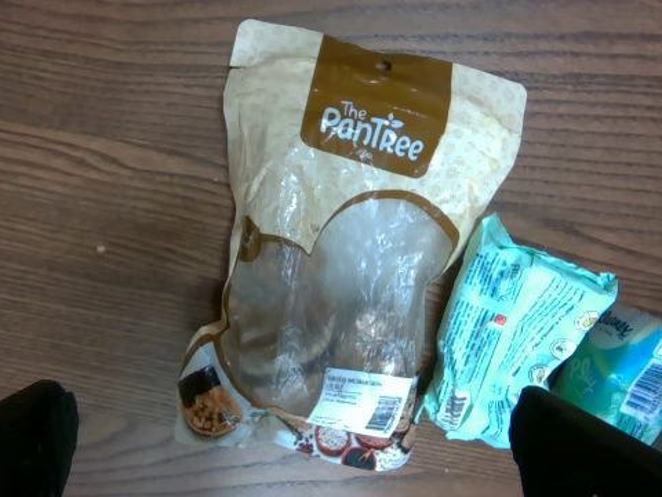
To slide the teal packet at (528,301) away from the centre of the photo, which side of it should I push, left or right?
left
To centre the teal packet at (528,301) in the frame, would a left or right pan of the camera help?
right
